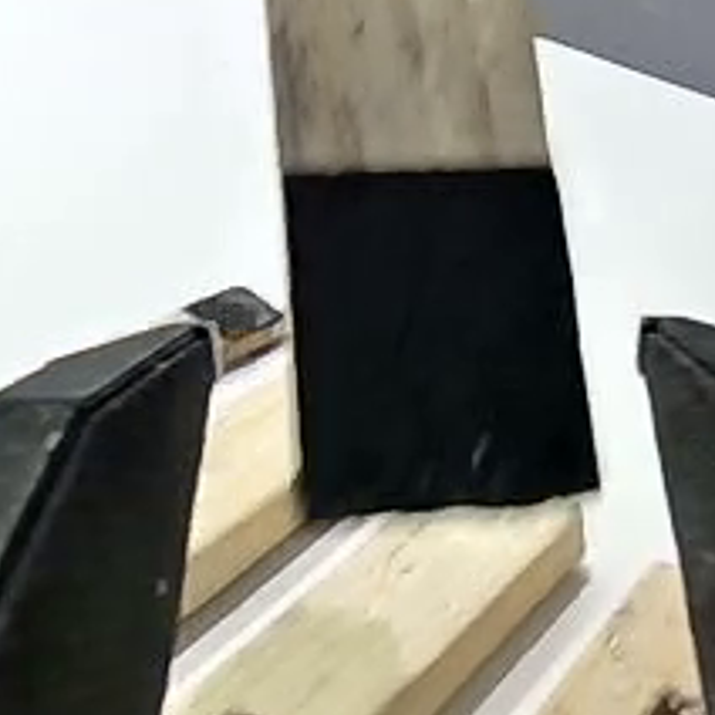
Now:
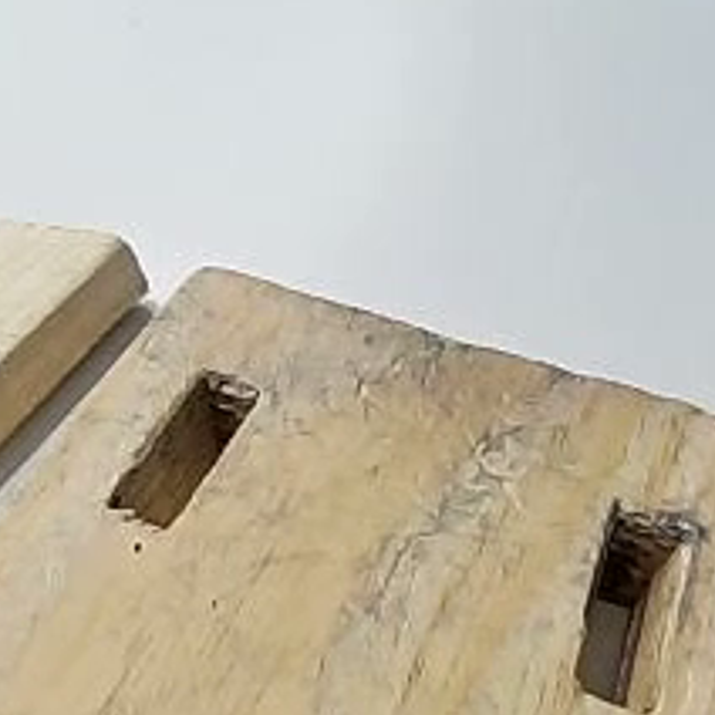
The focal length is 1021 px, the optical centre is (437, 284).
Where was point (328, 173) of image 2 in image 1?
out of view
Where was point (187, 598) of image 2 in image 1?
out of view
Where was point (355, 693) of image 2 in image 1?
out of view
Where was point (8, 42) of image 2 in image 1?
hidden
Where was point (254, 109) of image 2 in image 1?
hidden
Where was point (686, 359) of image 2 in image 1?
out of view
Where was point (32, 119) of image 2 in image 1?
hidden
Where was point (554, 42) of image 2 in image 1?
out of view
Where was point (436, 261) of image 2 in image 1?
out of view
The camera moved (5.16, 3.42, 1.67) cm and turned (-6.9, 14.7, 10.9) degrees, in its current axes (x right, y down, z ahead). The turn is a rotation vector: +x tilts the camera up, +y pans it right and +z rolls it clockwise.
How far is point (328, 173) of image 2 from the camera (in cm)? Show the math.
Match in image 1: out of view, so can't triangulate
Depth ≈ 30.6 cm
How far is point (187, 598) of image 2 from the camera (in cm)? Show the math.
Match in image 1: out of view, so can't triangulate
Depth ≈ 17.1 cm
